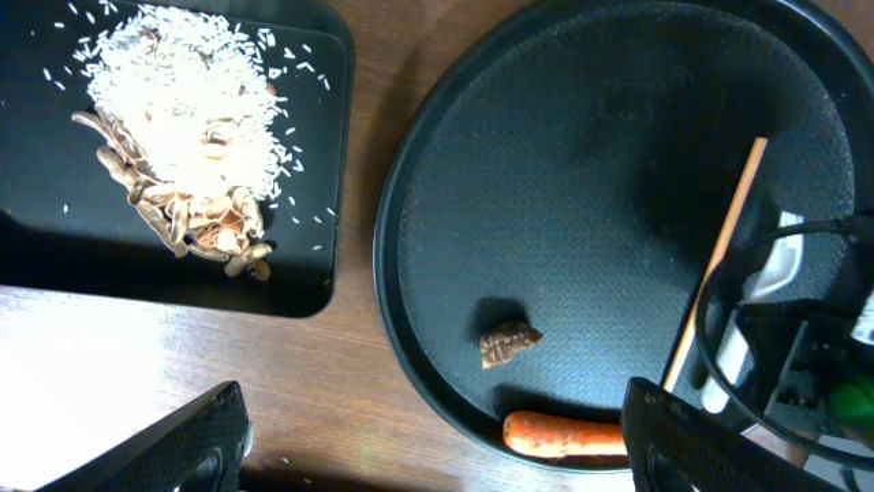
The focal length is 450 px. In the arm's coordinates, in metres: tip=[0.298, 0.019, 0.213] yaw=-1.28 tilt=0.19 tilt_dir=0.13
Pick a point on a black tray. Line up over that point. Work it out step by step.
Black tray: pixel (587, 125)
Where the gripper would land: (427, 210)
Error right in the picture ~ 0.106 m
Error up in the picture ~ 0.059 m
Picture right, in the arm's axes = (cos(yaw), sin(yaw)) = (cos(-1.28), sin(-1.28)) = (0.287, -0.958)
Picture up, in the arm's axes = (-sin(yaw), cos(yaw)) = (0.958, 0.287)
Move = error right * picture right + error up * picture up = 0.106 * (0.287, -0.958) + 0.059 * (0.958, 0.287) = (0.087, -0.085) m
Target = tip + move = (0.298, 0.019) + (0.087, -0.085) = (0.385, -0.066) m
Length of the move = sqrt(0.087**2 + (-0.085)**2) = 0.122 m
Lined up to begin with (within 0.02 m)? 0.122 >= 0.02, so no
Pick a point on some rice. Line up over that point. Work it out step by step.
Rice: pixel (178, 84)
Where the gripper would land: (427, 210)
Error right in the picture ~ -0.153 m
Error up in the picture ~ 0.079 m
Picture right, in the arm's axes = (cos(yaw), sin(yaw)) = (cos(-1.28), sin(-1.28)) = (0.287, -0.958)
Picture up, in the arm's axes = (-sin(yaw), cos(yaw)) = (0.958, 0.287)
Move = error right * picture right + error up * picture up = -0.153 * (0.287, -0.958) + 0.079 * (0.958, 0.287) = (0.032, 0.169) m
Target = tip + move = (0.298, 0.019) + (0.032, 0.169) = (0.330, 0.188) m
Length of the move = sqrt(0.032**2 + 0.169**2) = 0.172 m
Lined up to begin with (within 0.02 m)? 0.172 >= 0.02, so no
